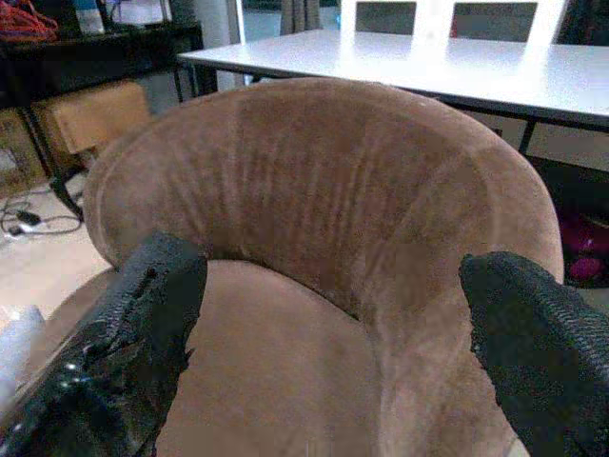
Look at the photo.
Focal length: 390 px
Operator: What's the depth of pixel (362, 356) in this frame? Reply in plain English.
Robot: It's 0.623 m away.
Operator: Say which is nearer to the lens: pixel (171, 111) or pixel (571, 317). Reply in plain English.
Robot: pixel (571, 317)
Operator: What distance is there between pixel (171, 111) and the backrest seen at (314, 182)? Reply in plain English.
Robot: About 0.345 m.
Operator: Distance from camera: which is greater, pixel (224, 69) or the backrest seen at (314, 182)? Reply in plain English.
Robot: It would be pixel (224, 69).
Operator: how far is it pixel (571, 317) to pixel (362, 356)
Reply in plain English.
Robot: Approximately 0.590 m.
